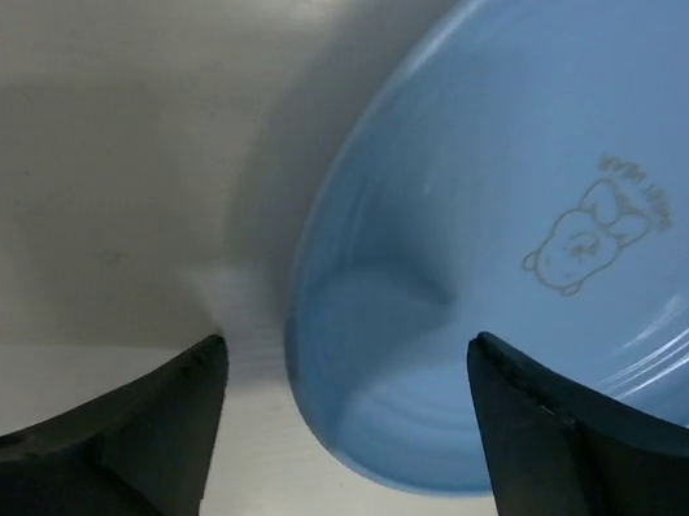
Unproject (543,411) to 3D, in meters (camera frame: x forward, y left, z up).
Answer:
(0.085, -0.034, -0.026)

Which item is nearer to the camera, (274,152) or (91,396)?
(274,152)

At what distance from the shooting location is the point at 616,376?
0.677ft

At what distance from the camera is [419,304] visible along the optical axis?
6.14 inches

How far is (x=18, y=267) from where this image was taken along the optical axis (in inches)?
4.90

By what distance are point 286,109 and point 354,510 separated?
196mm

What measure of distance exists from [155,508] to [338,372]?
7.8cm

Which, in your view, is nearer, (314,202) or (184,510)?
(184,510)

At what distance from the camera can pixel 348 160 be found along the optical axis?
0.396 feet

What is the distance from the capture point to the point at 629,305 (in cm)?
18.5

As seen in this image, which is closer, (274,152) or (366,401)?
(274,152)

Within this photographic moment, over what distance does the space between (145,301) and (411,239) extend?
0.246 ft

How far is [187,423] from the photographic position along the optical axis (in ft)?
0.346

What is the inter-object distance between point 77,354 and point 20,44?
8.4 cm

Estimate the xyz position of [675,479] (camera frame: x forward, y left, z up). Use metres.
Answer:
(0.050, -0.033, -0.022)

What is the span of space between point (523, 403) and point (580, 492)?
2.5cm

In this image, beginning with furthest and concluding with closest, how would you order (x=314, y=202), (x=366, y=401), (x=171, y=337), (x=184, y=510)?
(x=366, y=401)
(x=171, y=337)
(x=314, y=202)
(x=184, y=510)

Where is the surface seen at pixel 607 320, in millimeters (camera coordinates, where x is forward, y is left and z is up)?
(187, -98, -23)

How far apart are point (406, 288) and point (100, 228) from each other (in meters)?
0.084

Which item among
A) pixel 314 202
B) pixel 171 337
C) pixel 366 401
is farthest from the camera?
pixel 366 401

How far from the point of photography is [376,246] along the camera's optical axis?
0.139 m

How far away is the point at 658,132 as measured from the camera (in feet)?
0.467

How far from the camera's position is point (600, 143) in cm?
13.9
